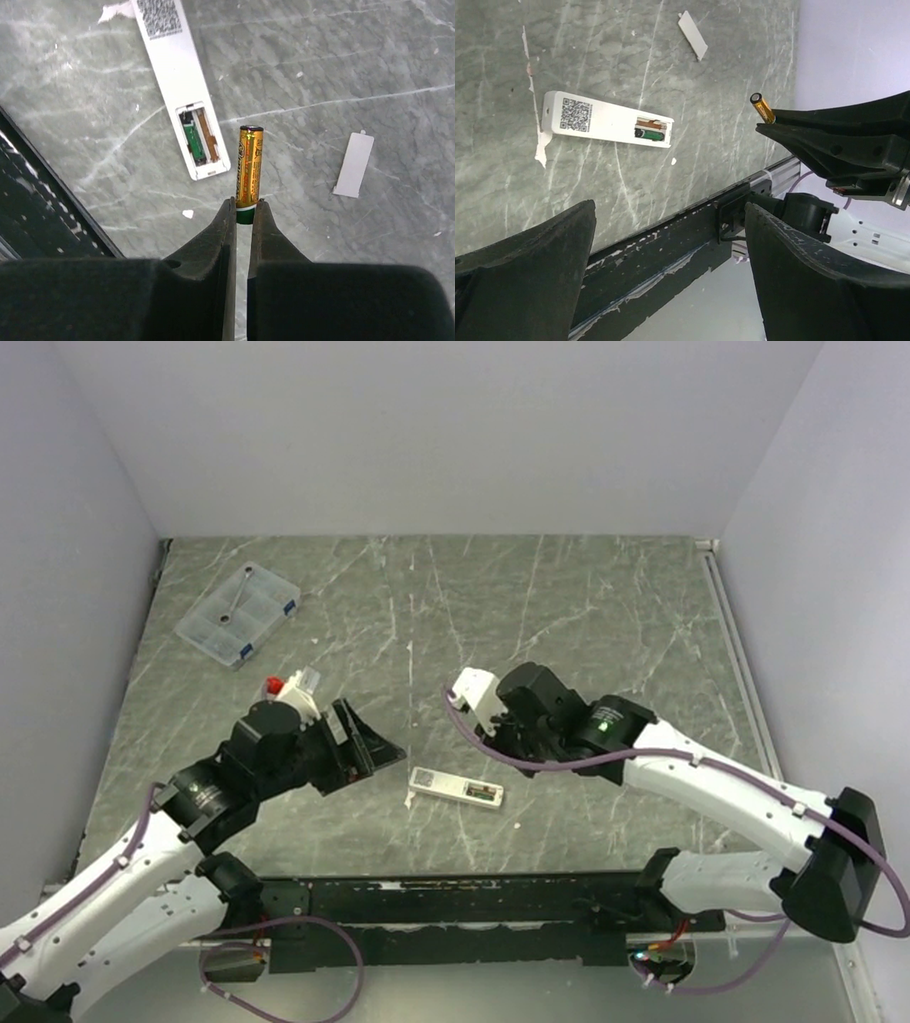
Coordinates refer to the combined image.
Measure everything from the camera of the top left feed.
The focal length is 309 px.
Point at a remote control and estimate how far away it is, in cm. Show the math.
Pixel: (182, 99)
Edges: (161, 92), (204, 78)
Apparent size = √((204 − 161)² + (92 − 78)²) = 45 px
Real size ≈ 3.5 cm
Depth = focal length × real size ÷ apparent size = 309 × 3.5 ÷ 45 = 24.0 cm
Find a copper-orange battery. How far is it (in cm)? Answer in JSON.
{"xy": [248, 167], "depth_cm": 12.9}
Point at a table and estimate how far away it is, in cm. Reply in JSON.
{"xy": [451, 84], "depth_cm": 29.2}
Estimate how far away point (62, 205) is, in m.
0.267
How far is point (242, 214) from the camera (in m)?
0.123
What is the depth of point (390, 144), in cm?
29.8
